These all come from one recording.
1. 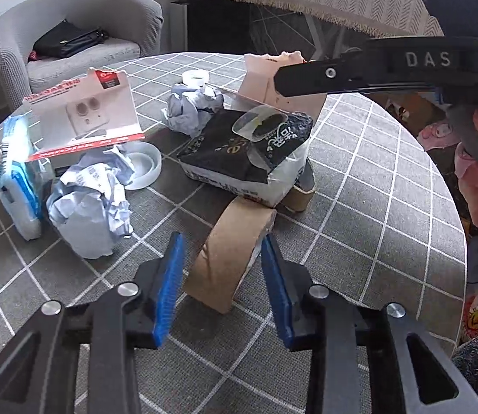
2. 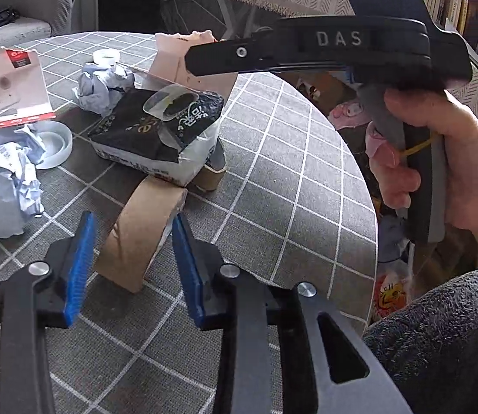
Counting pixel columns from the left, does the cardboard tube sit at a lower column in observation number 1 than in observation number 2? no
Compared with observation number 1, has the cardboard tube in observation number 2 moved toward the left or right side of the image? left
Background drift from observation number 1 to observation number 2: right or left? left
